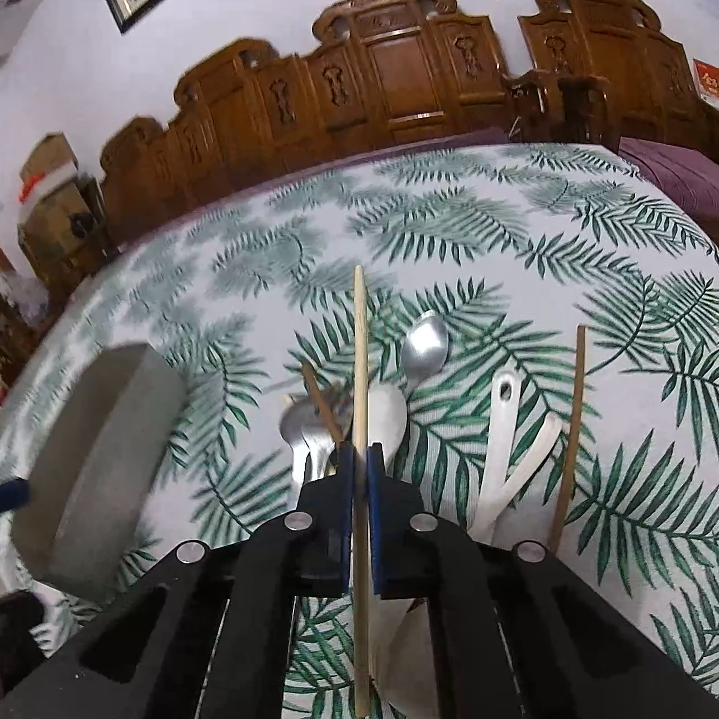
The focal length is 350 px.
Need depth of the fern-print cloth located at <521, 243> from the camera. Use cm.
26.1
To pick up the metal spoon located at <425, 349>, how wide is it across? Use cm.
2.7
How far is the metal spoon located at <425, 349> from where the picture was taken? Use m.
0.196
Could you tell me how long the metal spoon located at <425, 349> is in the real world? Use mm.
51
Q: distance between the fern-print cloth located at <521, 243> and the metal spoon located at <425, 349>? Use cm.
15.6
